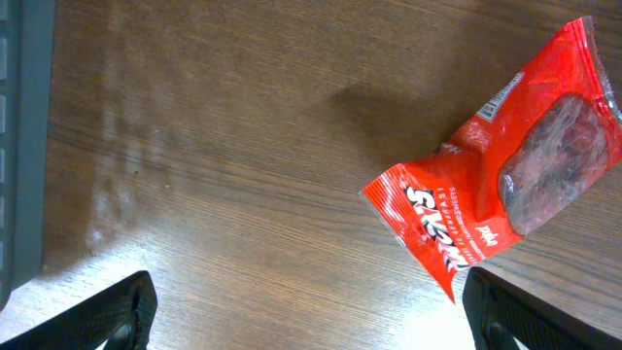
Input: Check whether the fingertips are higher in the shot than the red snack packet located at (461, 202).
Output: no
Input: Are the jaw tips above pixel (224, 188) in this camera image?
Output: no
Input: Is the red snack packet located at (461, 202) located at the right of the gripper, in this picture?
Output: yes
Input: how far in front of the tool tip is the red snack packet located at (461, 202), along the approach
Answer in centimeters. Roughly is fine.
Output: 9 centimeters
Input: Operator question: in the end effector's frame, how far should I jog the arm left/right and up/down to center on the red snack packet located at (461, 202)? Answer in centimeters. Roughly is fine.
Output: right 9 centimeters; down 2 centimeters
